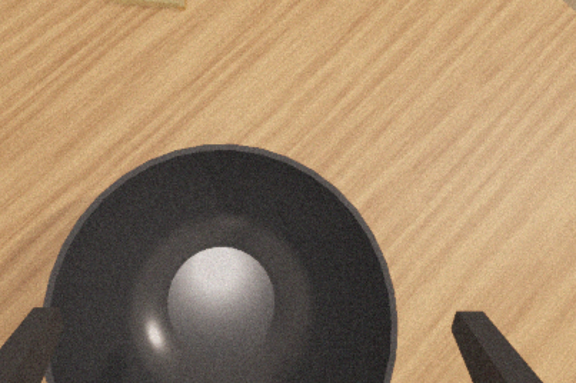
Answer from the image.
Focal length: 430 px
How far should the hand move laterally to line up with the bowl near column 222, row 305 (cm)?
1.7 cm to the left.

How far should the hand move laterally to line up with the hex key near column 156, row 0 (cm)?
6.4 cm to the left.

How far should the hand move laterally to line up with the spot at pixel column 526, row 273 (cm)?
16.8 cm to the right.

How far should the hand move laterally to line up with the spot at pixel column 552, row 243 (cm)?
18.7 cm to the right.

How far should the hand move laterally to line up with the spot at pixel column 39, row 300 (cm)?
12.0 cm to the left.

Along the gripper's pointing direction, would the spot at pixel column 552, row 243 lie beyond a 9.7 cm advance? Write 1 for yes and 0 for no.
1

